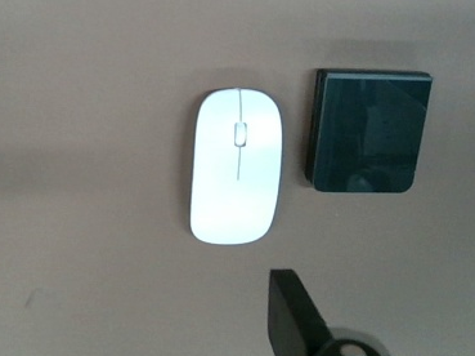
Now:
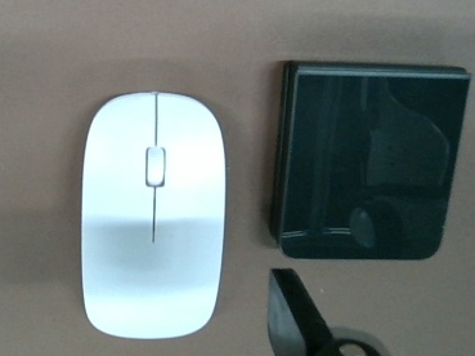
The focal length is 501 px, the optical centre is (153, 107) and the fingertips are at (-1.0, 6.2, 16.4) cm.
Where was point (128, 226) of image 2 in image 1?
[222, 170]
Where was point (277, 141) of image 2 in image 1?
[311, 119]
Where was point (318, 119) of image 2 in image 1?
[338, 106]
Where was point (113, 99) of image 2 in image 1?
[213, 93]
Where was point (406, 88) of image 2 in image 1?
[392, 86]
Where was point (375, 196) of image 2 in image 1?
[371, 166]
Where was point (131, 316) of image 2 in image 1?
[219, 225]
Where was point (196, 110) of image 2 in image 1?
[264, 100]
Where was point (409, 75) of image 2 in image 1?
[395, 78]
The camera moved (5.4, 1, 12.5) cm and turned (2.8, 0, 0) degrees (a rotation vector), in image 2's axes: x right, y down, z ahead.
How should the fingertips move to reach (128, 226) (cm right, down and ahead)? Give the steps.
Match in image 1: (222, 170)
Lens distortion: small
Without the rotation = (222, 170) rotated by (-2.8, 0, 0) degrees = (223, 195)
Disparity in x = 223 - 128 = 95 px
Pixels from centre = 223 - 153 = 70 px
Depth = (focal length · move right - pixels from centre · move ahead) / disparity = (501 · 5.4 - 70 · 12.5) / 95 = (2705.4 - 875) / 95 = 1830.4 / 95 = 19.3 cm
Right of the camera = (x - centre x) · depth / focal length = (128 - 153) · 19.3 / 501 = -1.0 cm
Down from the camera = (y - centre y) · depth / focal length = (226 - 107) · 19.3 / 501 = 4.6 cm
Offset = (right, down, depth) - fingertips = (-1.0, 4.6, 19.3) - (-1.0, 6.2, 16.4) = (0.0, -1.6, 2.9) cm
Between the fingers? no
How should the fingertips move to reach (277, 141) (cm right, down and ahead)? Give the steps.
Match in image 1: (311, 119)
Lens distortion: small
Without the rotation = (311, 119) rotated by (-2.8, 0, 0) degrees = (311, 144)
Disparity in x = 311 - 277 = 34 px
Pixels from centre = 311 - 153 = 158 px
Depth = (focal length · move right - pixels from centre · move ahead) / disparity = (501 · 5.4 - 158 · 12.5) / 34 = (2705.4 - 1975) / 34 = 730.4 / 34 = 21.5 cm
Right of the camera = (x - centre x) · depth / focal length = (277 - 153) · 21.5 / 501 = 5.3 cm
Down from the camera = (y - centre y) · depth / focal length = (141 - 107) · 21.5 / 501 = 1.5 cm
Offset = (right, down, depth) - fingertips = (5.3, 1.5, 21.5) - (-1.0, 6.2, 16.4) = (6.3, -4.7, 5.1) cm
Between the fingers? no
